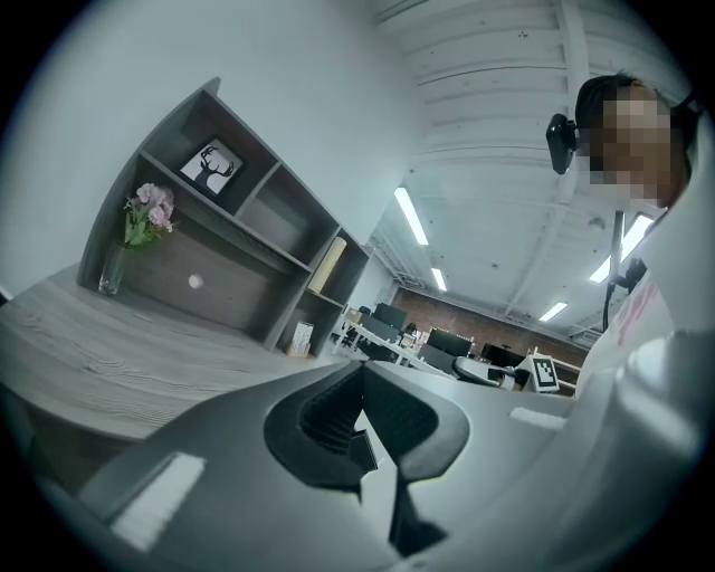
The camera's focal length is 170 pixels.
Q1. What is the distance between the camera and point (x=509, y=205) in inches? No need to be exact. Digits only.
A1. 61

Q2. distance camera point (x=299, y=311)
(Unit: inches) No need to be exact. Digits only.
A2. 30

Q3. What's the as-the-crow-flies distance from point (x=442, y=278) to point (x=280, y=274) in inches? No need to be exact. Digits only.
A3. 151

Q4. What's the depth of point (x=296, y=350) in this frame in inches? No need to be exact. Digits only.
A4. 25

